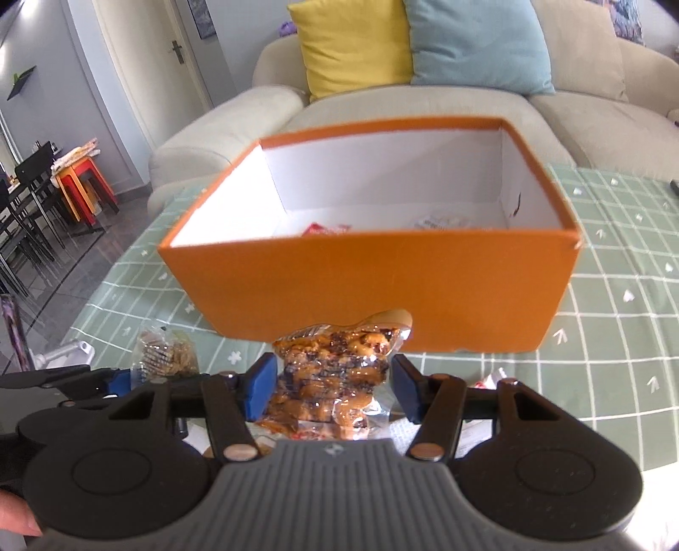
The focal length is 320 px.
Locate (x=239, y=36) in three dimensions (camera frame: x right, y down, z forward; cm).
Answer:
(-45.4, -118.9, 111.1)

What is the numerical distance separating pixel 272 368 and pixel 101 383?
0.138m

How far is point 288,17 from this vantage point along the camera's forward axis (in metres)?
0.993

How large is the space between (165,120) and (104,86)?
668 millimetres

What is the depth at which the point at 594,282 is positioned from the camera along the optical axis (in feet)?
0.783

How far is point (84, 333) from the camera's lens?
0.365m

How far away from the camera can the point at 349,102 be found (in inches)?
31.24

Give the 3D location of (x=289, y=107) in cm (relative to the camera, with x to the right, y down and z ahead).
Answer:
(-15.2, -59.8, 93.4)

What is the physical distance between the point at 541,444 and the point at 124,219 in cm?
239.1

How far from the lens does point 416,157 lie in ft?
1.099

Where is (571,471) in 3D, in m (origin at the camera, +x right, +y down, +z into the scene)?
(0.046, 0.036, 0.041)

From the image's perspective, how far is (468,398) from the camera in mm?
82

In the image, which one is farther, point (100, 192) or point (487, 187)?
point (100, 192)

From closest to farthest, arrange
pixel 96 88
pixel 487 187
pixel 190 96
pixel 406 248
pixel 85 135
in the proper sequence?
pixel 406 248, pixel 487 187, pixel 96 88, pixel 85 135, pixel 190 96

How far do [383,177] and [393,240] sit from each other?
0.738ft

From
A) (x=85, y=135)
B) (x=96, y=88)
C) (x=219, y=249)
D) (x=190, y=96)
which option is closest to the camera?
(x=219, y=249)

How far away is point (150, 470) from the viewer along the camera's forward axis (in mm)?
45

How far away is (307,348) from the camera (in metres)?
0.141

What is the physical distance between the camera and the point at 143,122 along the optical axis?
5.903ft

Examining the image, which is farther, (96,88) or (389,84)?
(96,88)

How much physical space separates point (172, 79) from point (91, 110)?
2.616 feet

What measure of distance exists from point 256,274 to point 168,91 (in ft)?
8.900

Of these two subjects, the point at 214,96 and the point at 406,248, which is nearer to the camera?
the point at 406,248
